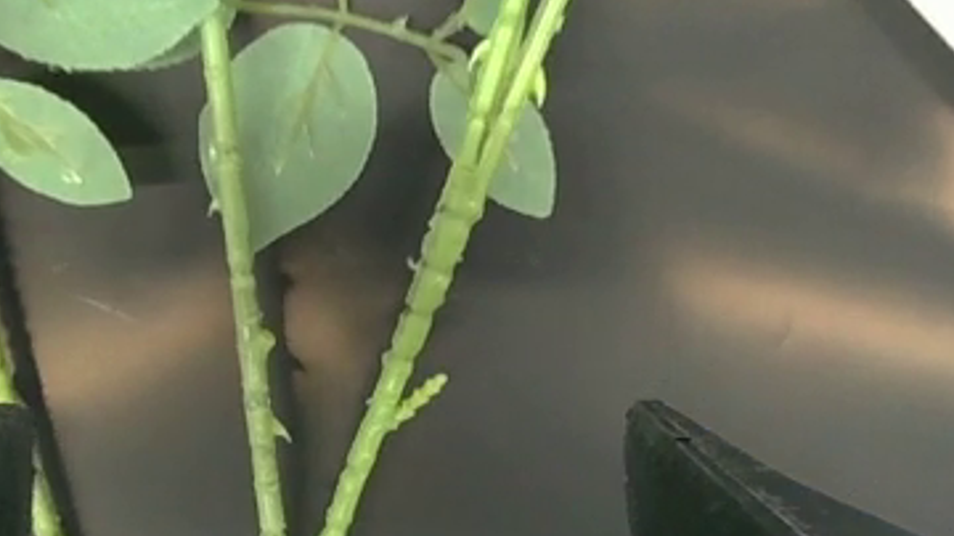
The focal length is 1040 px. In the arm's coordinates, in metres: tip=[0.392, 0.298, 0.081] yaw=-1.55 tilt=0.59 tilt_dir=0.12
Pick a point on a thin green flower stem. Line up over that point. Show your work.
Thin green flower stem: at (457, 216)
Spot straight below the gripper: (358, 305)
Offset right in the image ≈ 0.018 m
Offset up in the image ≈ 0.022 m
Image right, in the arm's axes = (cos(yaw), sin(yaw)) = (cos(-1.55), sin(-1.55)) = (0.021, -1.000)
Image up, in the arm's axes = (-sin(yaw), cos(yaw)) = (1.000, 0.021)
Move = offset right × image right + offset up × image up = 0.018 × (0.021, -1.000) + 0.022 × (1.000, 0.021) = (0.022, -0.018) m
Goal = tip + move = (0.392, 0.298) + (0.022, -0.018) = (0.414, 0.280) m
Length of the move = √(0.022² + (-0.018)²) = 0.028 m
Lined up before moving (within 0.02 m)? 0.028 ≥ 0.02, so no
